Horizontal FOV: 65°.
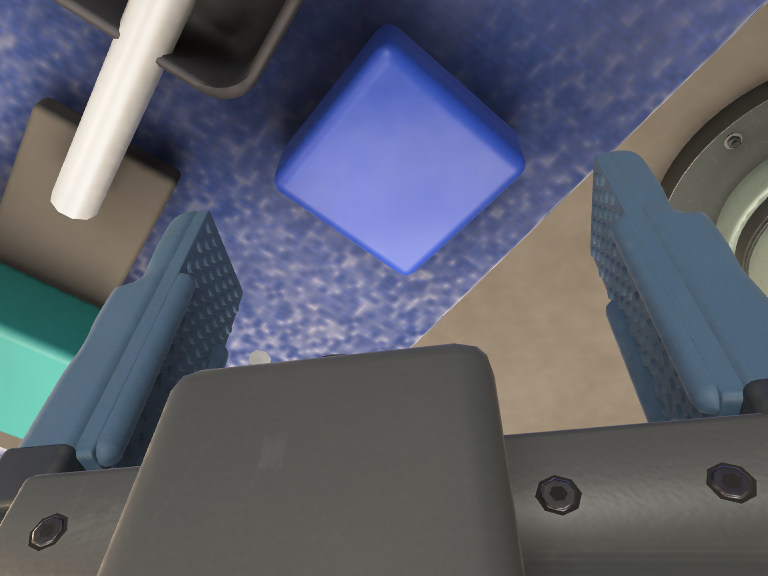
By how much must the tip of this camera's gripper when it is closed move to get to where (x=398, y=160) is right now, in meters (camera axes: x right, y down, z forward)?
(-0.001, -0.017, -0.002)

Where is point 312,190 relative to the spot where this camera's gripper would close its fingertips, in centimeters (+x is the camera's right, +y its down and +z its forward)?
(-2.4, -1.1, 0.4)

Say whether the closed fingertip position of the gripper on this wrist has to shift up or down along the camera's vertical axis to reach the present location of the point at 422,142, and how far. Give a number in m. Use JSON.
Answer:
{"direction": "up", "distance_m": 0.021}

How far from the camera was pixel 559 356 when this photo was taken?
1.258 meters

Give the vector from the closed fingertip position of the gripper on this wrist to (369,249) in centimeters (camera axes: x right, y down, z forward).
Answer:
(-0.9, 0.4, 1.6)

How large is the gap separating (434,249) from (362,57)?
2.17 inches

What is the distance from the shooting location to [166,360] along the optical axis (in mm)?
123

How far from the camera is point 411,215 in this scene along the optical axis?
165mm

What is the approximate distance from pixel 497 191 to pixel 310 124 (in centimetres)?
5.2

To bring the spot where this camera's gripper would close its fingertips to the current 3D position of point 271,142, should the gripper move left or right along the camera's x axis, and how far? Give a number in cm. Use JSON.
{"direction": "left", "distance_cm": 3.8}

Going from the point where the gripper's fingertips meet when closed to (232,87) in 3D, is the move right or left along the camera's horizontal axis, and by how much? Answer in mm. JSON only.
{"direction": "left", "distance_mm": 39}

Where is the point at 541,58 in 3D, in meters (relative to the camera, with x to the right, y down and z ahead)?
(0.041, -0.060, 0.160)

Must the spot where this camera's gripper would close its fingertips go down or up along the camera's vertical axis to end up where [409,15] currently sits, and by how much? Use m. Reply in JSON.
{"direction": "up", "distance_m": 0.054}

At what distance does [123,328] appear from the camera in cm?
12.0

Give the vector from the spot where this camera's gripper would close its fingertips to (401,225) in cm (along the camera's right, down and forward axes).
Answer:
(0.0, -0.2, 1.0)

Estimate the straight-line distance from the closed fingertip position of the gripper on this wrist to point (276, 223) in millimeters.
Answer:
54

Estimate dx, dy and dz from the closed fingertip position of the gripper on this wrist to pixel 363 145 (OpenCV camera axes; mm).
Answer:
(-10, -21, -5)

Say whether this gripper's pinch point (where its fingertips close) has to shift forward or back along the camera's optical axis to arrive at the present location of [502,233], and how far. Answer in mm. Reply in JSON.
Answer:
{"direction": "forward", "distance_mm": 37}

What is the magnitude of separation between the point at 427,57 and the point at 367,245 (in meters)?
0.052

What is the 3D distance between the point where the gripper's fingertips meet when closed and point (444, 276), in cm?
5.2
